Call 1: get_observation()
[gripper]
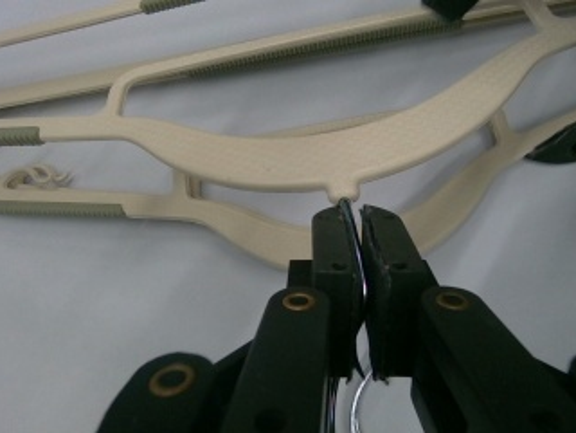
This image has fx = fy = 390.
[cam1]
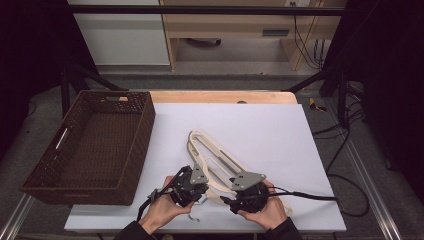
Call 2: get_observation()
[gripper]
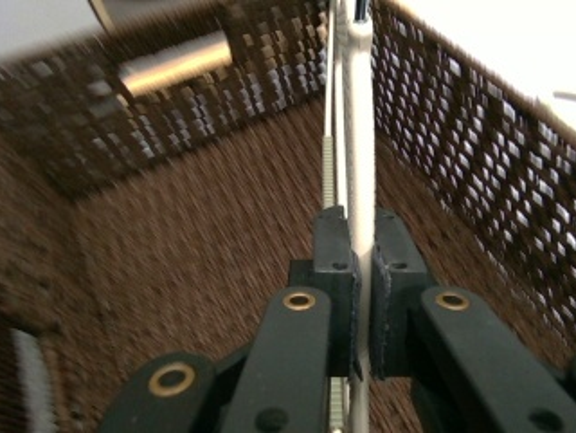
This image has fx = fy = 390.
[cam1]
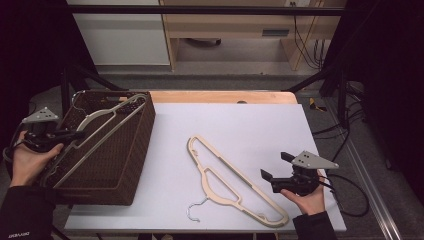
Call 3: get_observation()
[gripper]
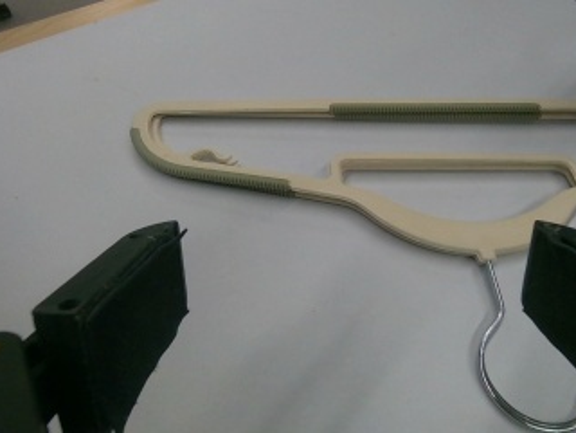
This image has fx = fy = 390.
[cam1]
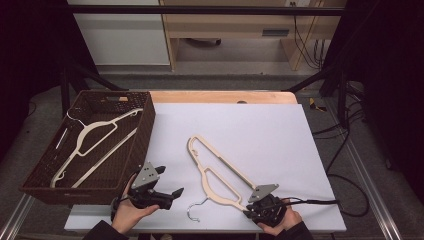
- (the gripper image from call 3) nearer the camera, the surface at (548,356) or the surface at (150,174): the surface at (548,356)
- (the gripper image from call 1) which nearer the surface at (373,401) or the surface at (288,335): the surface at (288,335)
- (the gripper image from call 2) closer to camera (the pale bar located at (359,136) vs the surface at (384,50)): the pale bar located at (359,136)
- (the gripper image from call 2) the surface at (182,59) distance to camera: 284 mm
